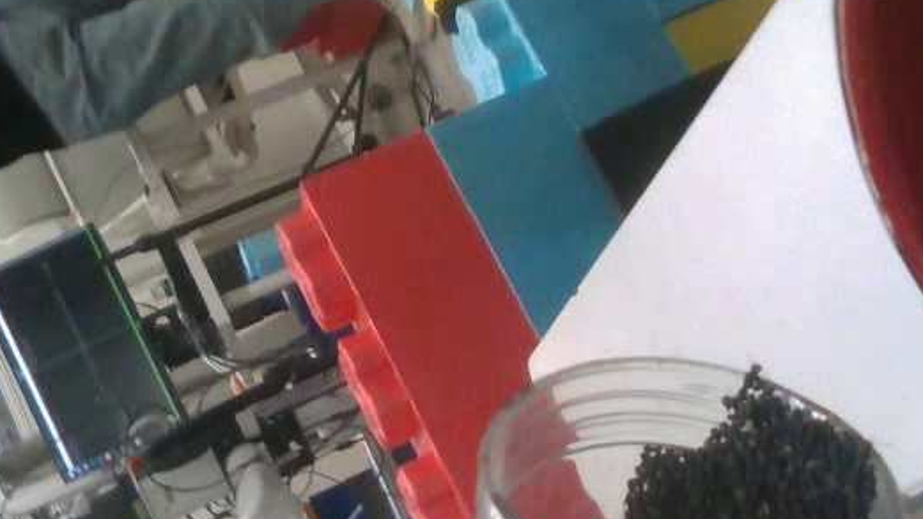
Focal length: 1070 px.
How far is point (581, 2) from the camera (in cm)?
110.6
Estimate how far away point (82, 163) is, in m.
2.52
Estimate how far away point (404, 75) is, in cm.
244.0
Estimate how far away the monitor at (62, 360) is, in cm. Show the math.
True size ≈ 27.5 cm
Edges: (18, 382), (139, 324)
Size in pixels = √((139 - 18)² + (382 - 324)²) = 134 px
Depth = focal length · true size / size in pixels = 1070 · 27.5 / 134 = 219.6 cm
